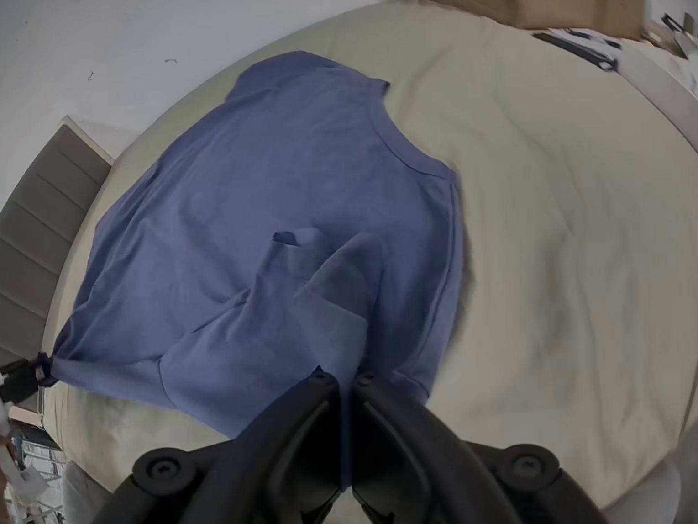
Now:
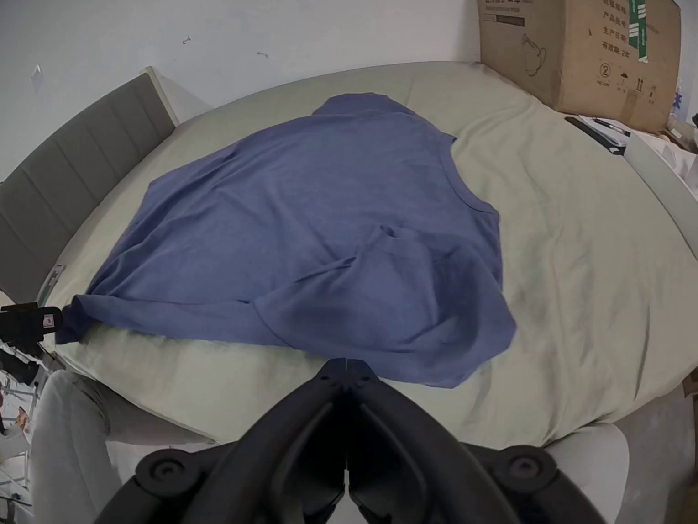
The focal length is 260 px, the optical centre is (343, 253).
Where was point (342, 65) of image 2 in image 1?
[259, 42]
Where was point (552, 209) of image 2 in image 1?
[564, 175]
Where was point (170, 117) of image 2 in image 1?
[102, 158]
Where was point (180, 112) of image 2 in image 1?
[111, 149]
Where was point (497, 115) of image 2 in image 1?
[448, 47]
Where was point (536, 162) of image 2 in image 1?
[519, 101]
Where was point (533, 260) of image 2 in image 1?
[555, 284]
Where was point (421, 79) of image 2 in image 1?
[346, 30]
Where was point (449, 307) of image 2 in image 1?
hidden
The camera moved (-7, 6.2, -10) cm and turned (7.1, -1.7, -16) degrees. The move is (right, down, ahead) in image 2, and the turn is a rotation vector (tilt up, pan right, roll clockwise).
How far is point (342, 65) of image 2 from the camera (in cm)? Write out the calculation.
Same point in image 1: (259, 42)
Lens distortion: too large to triangulate
Estimated depth ≈ 91.1 cm
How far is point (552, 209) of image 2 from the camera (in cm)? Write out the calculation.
Same point in image 1: (564, 175)
Lens distortion: too large to triangulate
Estimated depth ≈ 24.8 cm
